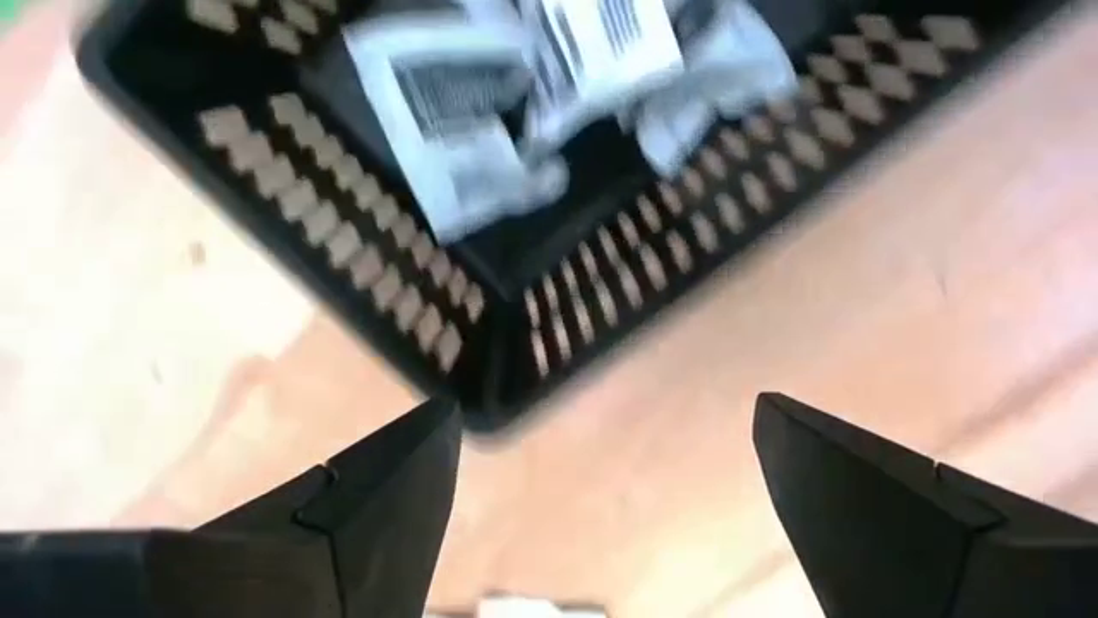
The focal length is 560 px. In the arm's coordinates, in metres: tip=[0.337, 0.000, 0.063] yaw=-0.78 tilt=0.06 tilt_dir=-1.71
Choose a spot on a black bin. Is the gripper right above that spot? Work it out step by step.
Black bin: at (513, 327)
Spot straight below the gripper: (596, 372)
Offset right in the image ≈ -0.020 m
Offset up in the image ≈ -0.001 m
Image right, in the arm's axes = (cos(yaw), sin(yaw)) = (cos(-0.78), sin(-0.78)) = (0.711, -0.703)
Image up, in the arm's axes = (-sin(yaw), cos(yaw)) = (0.703, 0.711)
Move = offset right * image right + offset up * image up = -0.020 * (0.711, -0.703) + (-0.001) * (0.703, 0.711) = (-0.015, 0.013) m
Target = tip + move = (0.337, 0.000) + (-0.015, 0.013) = (0.322, 0.013) m
Distance to move = sqrt((-0.015)^2 + 0.013^2) = 0.01985 m
Lined up (within 0.02 m)? 0.01985 < 0.02, so yes
